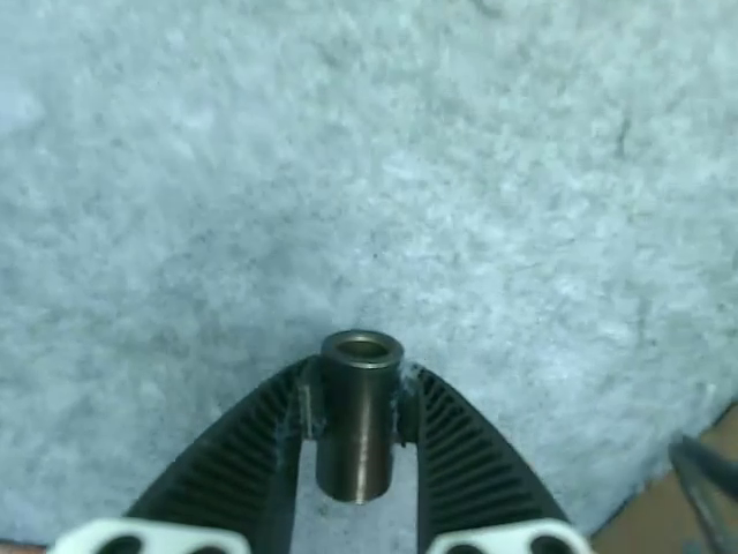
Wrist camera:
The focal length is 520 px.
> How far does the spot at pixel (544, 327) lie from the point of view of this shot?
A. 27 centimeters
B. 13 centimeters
B
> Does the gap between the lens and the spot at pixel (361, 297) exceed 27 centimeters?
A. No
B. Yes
A
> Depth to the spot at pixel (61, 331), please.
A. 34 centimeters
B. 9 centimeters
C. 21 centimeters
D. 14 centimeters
D
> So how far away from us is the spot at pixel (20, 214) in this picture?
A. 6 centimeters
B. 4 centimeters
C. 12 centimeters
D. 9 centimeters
C
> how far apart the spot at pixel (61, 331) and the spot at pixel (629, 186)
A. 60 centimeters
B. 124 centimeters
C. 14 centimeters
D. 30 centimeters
C
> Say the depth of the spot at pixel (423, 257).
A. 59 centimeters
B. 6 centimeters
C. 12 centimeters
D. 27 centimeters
C
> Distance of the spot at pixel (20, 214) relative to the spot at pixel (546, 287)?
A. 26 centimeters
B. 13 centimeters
B
